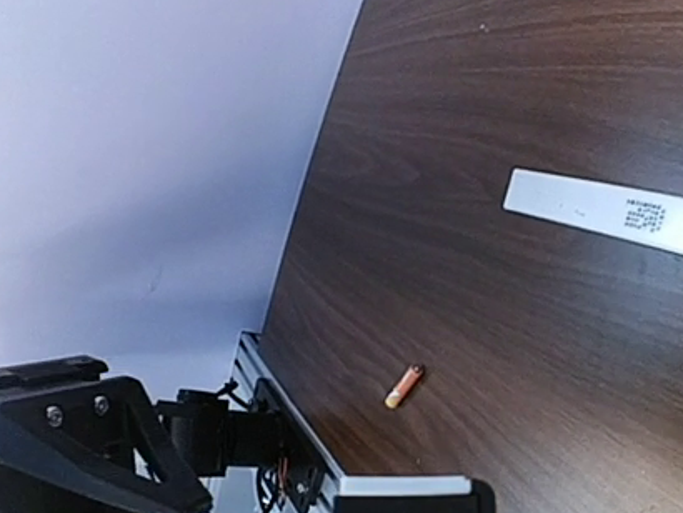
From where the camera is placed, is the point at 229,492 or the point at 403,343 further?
the point at 229,492

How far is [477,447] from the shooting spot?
0.35m

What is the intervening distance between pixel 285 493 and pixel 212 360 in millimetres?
267

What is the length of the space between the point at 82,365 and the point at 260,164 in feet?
1.79

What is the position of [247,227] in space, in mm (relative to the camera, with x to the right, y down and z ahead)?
(-126, -39, 753)

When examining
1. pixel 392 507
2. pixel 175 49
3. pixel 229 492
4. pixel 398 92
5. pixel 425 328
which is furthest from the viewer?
pixel 229 492

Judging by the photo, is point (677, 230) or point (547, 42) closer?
point (677, 230)

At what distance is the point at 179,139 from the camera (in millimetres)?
686

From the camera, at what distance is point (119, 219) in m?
0.68

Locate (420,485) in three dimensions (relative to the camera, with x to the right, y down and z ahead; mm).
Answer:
(10, 32, 73)

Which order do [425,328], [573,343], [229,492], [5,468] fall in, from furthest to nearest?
[229,492]
[425,328]
[573,343]
[5,468]

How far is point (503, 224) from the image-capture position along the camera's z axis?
37.3 centimetres

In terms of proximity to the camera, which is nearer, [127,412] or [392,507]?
[392,507]

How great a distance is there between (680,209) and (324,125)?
495mm

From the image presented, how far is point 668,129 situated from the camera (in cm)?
26.7

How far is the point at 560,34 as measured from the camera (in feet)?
1.16

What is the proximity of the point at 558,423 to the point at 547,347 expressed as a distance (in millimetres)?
47

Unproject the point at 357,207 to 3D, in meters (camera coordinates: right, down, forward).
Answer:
(0.016, -0.049, 0.567)

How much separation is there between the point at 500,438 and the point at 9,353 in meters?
0.64

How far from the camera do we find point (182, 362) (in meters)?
0.77

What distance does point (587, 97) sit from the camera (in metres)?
0.32

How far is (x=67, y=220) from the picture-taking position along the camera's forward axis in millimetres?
656

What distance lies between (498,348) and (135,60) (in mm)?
544
